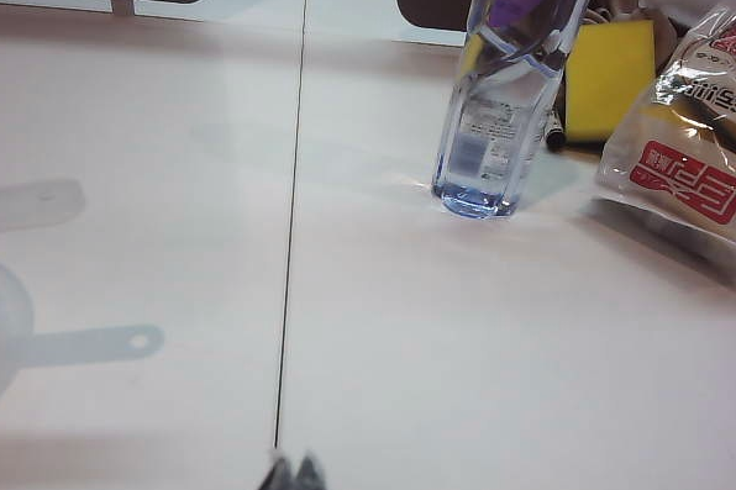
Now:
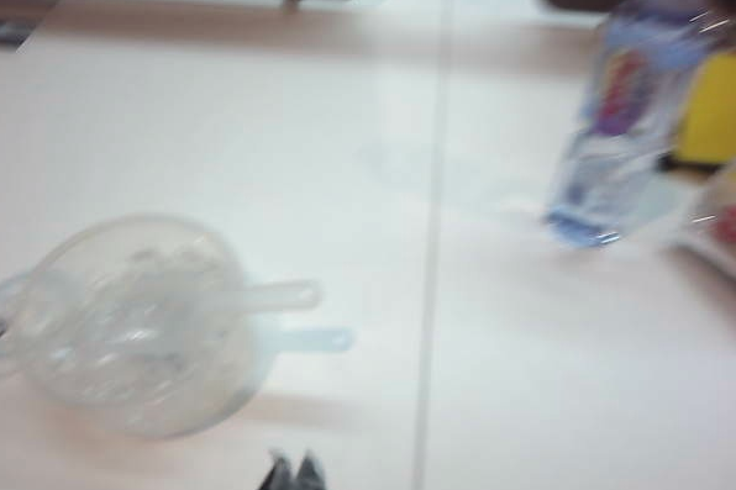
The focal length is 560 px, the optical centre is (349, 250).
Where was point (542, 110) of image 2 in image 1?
[413, 103]
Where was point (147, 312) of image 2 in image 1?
out of view
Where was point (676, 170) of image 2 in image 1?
[564, 151]
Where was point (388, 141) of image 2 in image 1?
[232, 123]
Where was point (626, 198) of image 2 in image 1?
[523, 136]
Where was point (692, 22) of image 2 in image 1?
out of view
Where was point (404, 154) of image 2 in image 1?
[252, 135]
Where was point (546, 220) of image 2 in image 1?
[430, 192]
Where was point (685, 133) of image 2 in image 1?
[566, 112]
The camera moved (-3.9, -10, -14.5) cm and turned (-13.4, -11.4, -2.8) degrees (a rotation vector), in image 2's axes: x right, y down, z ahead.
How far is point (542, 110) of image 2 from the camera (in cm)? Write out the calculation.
Match in image 1: (413, 103)
Lens distortion: small
With the camera's turn undone = (413, 103) rotated by (13.4, 11.4, 2.8) degrees = (555, -54)
Disparity in y = -54 - 110 = -164 px
Pixels from centre = -54 - 250 = -304 px
Depth = (focal length * move down - pixels from centre * move ahead) / disparity = (560 * (-10) - (-304) * (-14.5)) / (-164) = (-5600 - 4408) / (-164) = -10008 / (-164) = 61.0 cm
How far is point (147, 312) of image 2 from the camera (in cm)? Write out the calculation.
Match in image 1: out of view, so can't triangulate
Estimated depth ~ 42.4 cm
